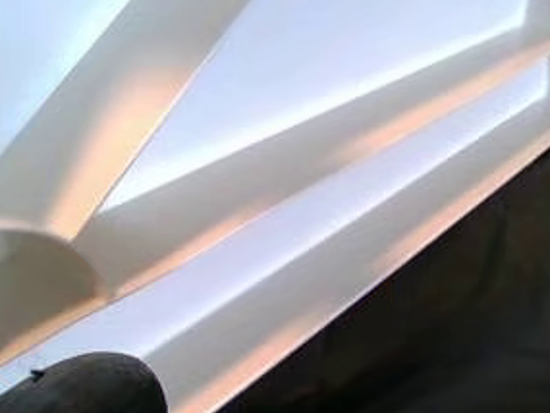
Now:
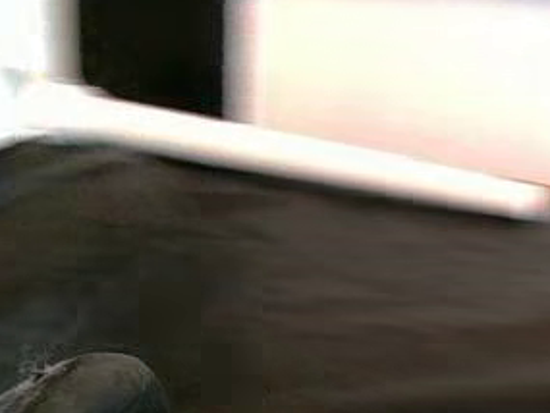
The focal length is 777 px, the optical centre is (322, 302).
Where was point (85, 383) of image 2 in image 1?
on the gripper
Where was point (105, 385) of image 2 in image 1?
on the gripper
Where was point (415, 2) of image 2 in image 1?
out of view
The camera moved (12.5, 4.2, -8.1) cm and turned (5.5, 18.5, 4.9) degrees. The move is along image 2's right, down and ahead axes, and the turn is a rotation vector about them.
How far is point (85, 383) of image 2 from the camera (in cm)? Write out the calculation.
In image 1: it moves with the camera, so can't triangulate
Estimated depth: about 8.0 cm
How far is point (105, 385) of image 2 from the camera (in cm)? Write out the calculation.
In image 1: it moves with the camera, so can't triangulate
Estimated depth: about 8.2 cm
